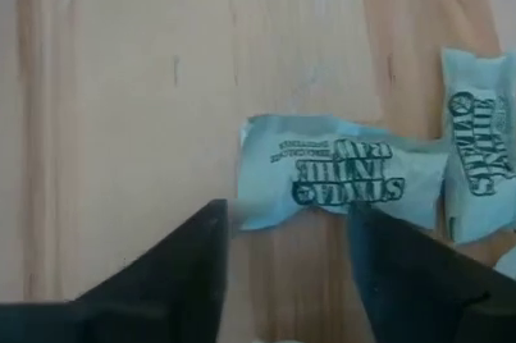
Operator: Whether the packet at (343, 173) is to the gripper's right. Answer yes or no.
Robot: yes
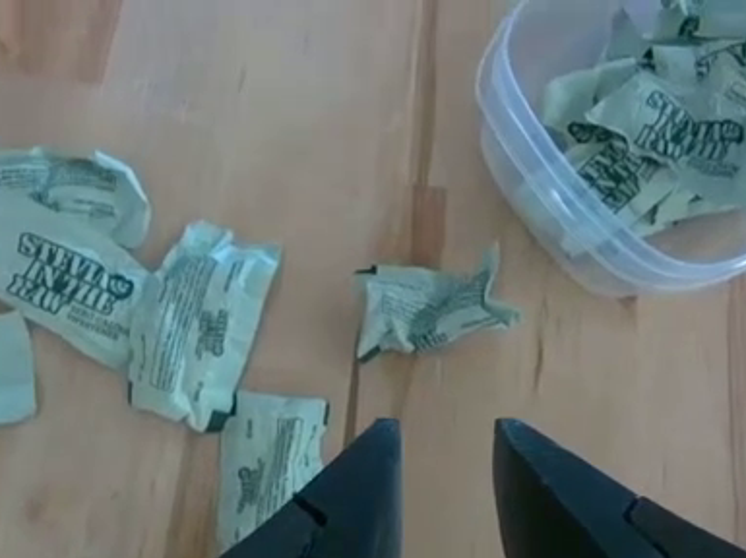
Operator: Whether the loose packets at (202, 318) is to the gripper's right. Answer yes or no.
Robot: no
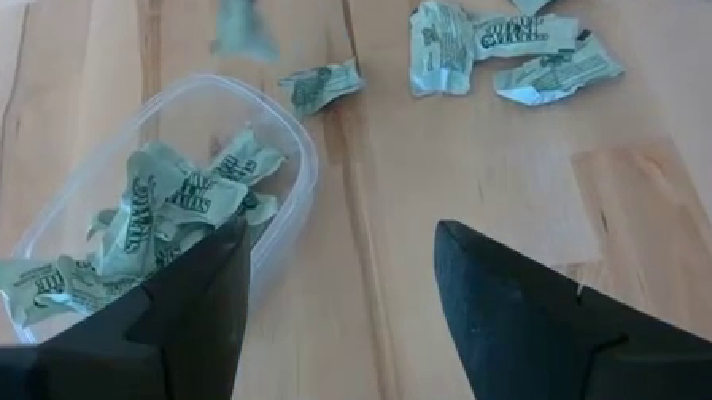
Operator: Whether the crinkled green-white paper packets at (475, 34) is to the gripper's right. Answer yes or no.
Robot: yes
